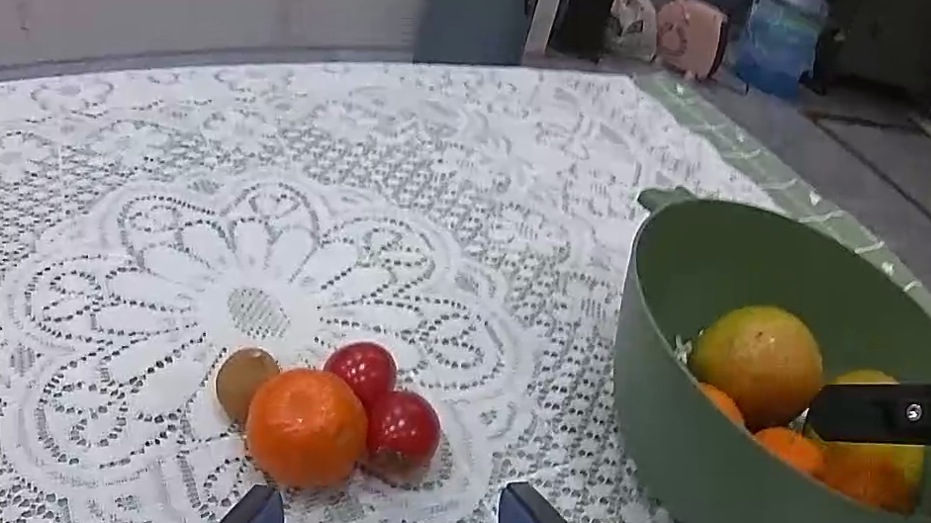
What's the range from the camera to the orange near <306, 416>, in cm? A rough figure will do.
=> I'd say 26 centimeters.
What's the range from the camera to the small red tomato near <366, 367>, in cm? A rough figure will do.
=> I'd say 29 centimeters.
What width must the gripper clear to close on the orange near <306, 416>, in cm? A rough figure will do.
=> Maybe 4 centimeters.
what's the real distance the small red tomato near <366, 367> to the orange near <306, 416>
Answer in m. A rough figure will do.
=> Best guess: 0.04 meters.
